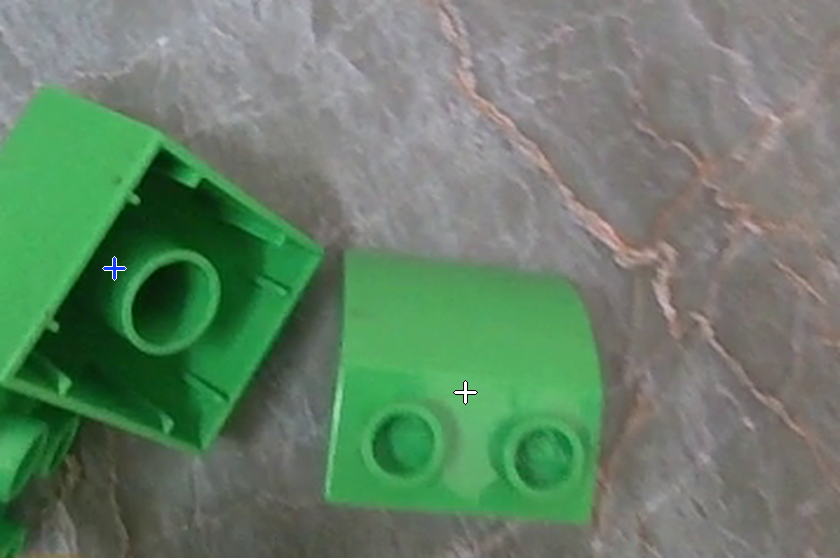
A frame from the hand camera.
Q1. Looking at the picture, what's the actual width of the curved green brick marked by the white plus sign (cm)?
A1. approx. 3.1 centimeters

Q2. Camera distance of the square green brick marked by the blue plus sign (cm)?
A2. approx. 10.5 centimeters

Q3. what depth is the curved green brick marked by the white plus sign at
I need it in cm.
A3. approx. 10.6 centimeters

